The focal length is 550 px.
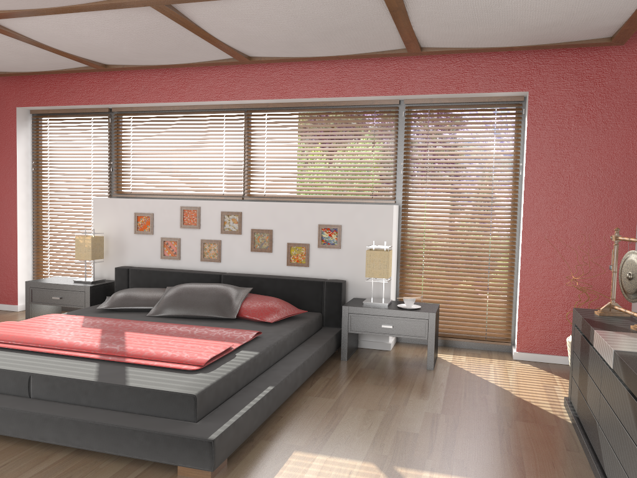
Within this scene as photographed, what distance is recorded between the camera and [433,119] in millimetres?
4653

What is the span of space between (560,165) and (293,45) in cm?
222

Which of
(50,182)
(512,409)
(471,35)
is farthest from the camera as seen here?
(50,182)

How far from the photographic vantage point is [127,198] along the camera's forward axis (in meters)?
5.55

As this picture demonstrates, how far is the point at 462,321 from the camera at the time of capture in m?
4.65

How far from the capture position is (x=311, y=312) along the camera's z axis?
14.7 ft

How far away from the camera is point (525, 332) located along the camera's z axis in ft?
14.3

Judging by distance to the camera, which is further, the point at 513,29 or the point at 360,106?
the point at 360,106

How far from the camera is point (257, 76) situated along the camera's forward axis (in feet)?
16.0

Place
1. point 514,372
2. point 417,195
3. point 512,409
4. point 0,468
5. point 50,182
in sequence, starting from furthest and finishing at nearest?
1. point 50,182
2. point 417,195
3. point 514,372
4. point 512,409
5. point 0,468

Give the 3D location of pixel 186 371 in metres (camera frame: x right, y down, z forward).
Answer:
(-0.68, 0.68, 2.84)

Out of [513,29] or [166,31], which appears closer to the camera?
[513,29]

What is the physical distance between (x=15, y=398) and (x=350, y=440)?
5.53 ft

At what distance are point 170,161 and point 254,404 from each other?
10.7ft

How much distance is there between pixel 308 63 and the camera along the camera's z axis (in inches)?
187

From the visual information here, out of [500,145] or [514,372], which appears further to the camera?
[500,145]

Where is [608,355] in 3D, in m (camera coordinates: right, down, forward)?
(1.26, 0.51, 2.40)

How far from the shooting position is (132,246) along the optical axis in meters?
5.21

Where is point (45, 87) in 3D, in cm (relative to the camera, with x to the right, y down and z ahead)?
(-273, -151, 551)

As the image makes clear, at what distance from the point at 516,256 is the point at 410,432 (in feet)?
7.17

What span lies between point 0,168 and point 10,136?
36 cm

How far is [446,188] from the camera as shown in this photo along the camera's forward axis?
185 inches

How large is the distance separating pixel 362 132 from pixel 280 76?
867 millimetres
